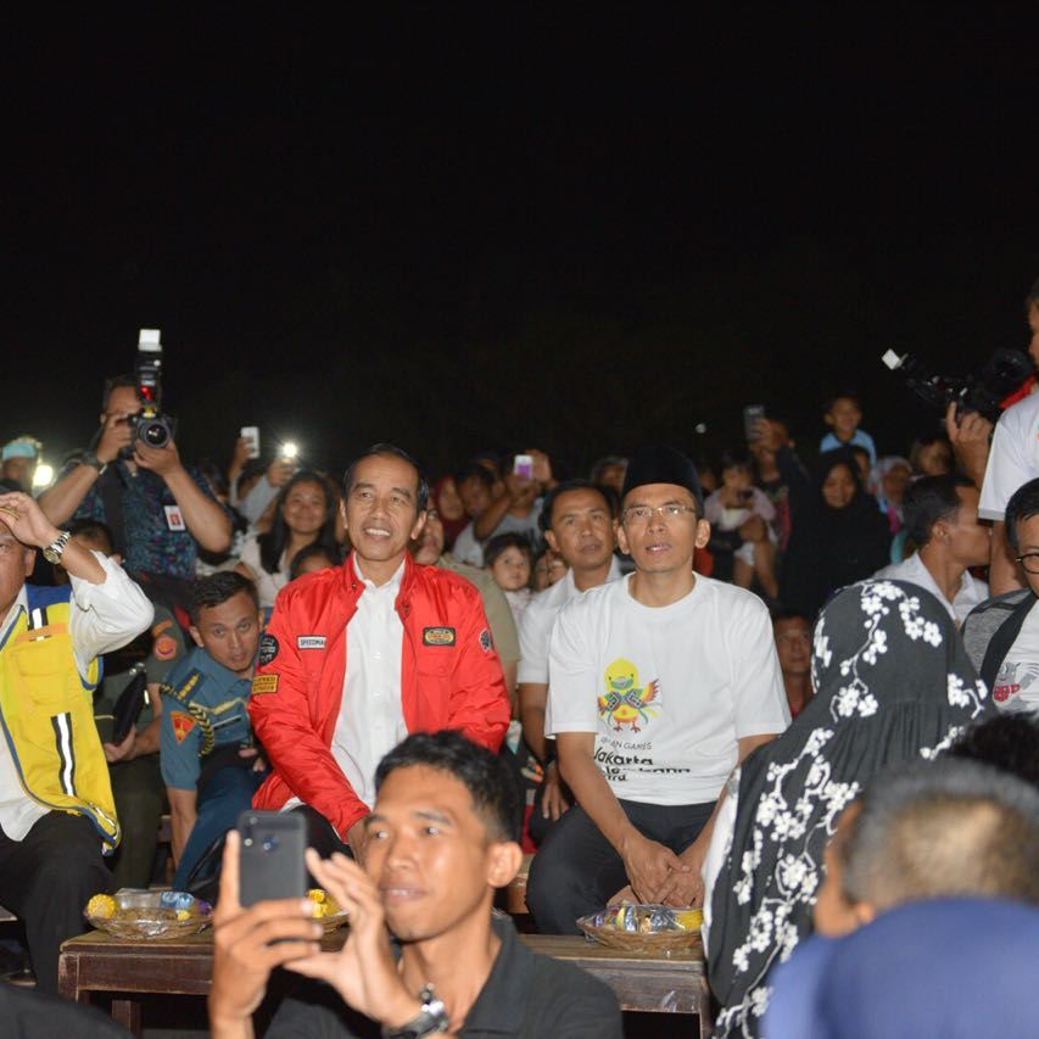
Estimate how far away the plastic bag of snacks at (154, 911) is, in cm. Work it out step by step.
Edge pixels: (85, 913), (208, 916)
Actual size: about 35.5 cm
Apparent size = sqrt((208 - 85)^2 + (916 - 913)^2) = 123 px
Focal length: about 1390 px
Depth = focal length * actual size / apparent size = 1390 * 35.5 / 123 = 401.2 cm
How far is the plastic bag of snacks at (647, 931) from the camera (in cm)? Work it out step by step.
Edge pixels: (578, 922), (701, 934)
Actual size: about 33.3 cm
Apparent size = sqrt((701 - 578)^2 + (934 - 922)^2) = 124 px
Depth = focal length * actual size / apparent size = 1390 * 33.3 / 124 = 373.3 cm
